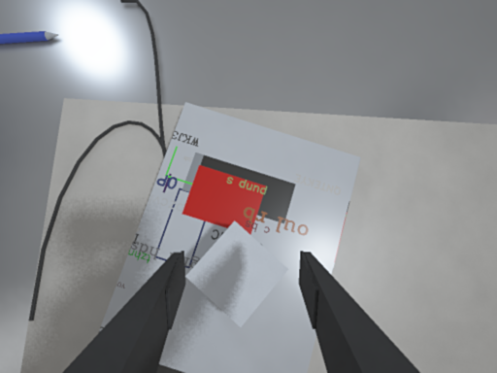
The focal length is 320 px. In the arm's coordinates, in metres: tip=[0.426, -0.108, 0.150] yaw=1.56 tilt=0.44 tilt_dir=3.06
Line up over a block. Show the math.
Block: pixel (237, 273)
Spot straight below the gripper: (238, 259)
Gap right in the picture ≈ -0.001 m
Gap up in the picture ≈ -0.009 m
Picture right, in the arm's axes = (cos(yaw), sin(yaw)) = (cos(1.56), sin(1.56)) = (0.011, 1.000)
Picture up, in the arm's axes = (-sin(yaw), cos(yaw)) = (-1.000, 0.011)
Move = gap right × picture right + gap up × picture up = -0.001 × (0.011, 1.000) + (-0.009) × (-1.000, 0.011) = (0.009, -0.001) m
Goal = tip + move = (0.426, -0.108) + (0.009, -0.001) = (0.435, -0.109) m
Distance to move = √(0.009² + (-0.001)²) = 0.009 m
Lined up before the move (within 0.02 m)? 0.009 < 0.02, so yes
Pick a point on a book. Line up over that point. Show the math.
Book: pixel (270, 205)
Spot straight below the gripper: (238, 259)
Gap right in the picture ≈ 0.028 m
Gap up in the picture ≈ 0.042 m
Picture right, in the arm's axes = (cos(yaw), sin(yaw)) = (cos(1.56), sin(1.56)) = (0.011, 1.000)
Picture up, in the arm's axes = (-sin(yaw), cos(yaw)) = (-1.000, 0.011)
Move = gap right × picture right + gap up × picture up = 0.028 × (0.011, 1.000) + 0.042 × (-1.000, 0.011) = (-0.042, 0.028) m
Goal = tip + move = (0.426, -0.108) + (-0.042, 0.028) = (0.384, -0.080) m
Distance to move = √((-0.042)² + 0.028²) = 0.050 m
Lined up before the move (within 0.02 m)? 0.050 ≥ 0.02, so no
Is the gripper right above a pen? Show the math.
Pen: pixel (26, 37)
Spot straight below the gripper: (238, 259)
Gap right in the picture ≈ -0.200 m
Gap up in the picture ≈ 0.202 m
Picture right, in the arm's axes = (cos(yaw), sin(yaw)) = (cos(1.56), sin(1.56)) = (0.011, 1.000)
Picture up, in the arm's axes = (-sin(yaw), cos(yaw)) = (-1.000, 0.011)
Move = gap right × picture right + gap up × picture up = -0.200 × (0.011, 1.000) + 0.202 × (-1.000, 0.011) = (-0.204, -0.198) m
Goal = tip + move = (0.426, -0.108) + (-0.204, -0.198) = (0.222, -0.306) m
Distance to move = √((-0.204)² + (-0.198)²) = 0.284 m
Lined up (within 0.02 m)? 0.284 ≥ 0.02, so no
